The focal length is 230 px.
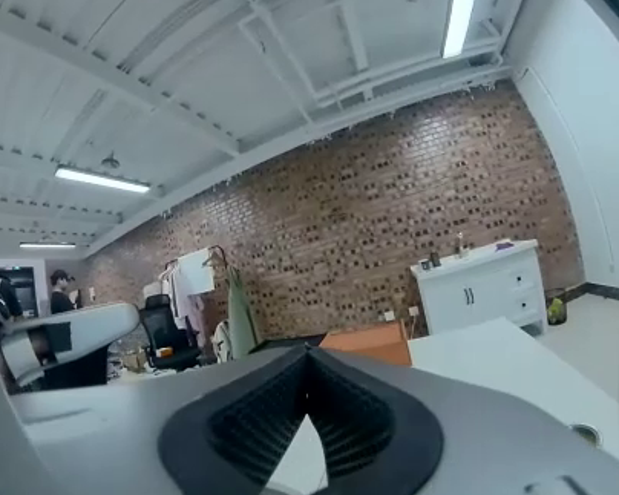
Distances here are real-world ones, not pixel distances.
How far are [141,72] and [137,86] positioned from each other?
0.393 ft

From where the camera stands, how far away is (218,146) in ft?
7.982

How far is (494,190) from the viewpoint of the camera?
179.2cm

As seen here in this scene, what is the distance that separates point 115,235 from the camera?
3.787 meters

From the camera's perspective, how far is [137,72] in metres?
1.315

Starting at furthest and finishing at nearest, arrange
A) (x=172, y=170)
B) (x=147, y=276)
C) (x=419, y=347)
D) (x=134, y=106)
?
1. (x=147, y=276)
2. (x=172, y=170)
3. (x=134, y=106)
4. (x=419, y=347)

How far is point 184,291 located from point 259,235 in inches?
42.43

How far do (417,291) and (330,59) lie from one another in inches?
91.89

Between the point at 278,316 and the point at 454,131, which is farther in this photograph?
the point at 278,316

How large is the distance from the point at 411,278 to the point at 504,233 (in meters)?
0.988

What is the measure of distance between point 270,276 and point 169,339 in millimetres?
1369

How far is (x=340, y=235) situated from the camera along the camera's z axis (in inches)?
91.16

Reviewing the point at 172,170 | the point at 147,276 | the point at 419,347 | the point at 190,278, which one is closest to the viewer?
the point at 419,347

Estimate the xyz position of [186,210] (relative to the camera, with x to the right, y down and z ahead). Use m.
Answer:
(-1.774, -0.516, 3.074)

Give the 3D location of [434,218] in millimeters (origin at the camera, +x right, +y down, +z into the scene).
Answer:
(1171, -265, 2000)

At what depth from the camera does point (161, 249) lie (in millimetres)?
3258

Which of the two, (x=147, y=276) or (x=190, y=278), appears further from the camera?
(x=147, y=276)

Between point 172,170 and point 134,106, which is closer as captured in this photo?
point 134,106

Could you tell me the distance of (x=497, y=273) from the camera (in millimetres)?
1441

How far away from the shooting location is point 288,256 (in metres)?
2.519

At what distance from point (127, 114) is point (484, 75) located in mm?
3645

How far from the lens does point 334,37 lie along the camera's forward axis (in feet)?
5.002

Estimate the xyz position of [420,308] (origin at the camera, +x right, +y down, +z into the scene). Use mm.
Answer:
(1046, 587, 2036)
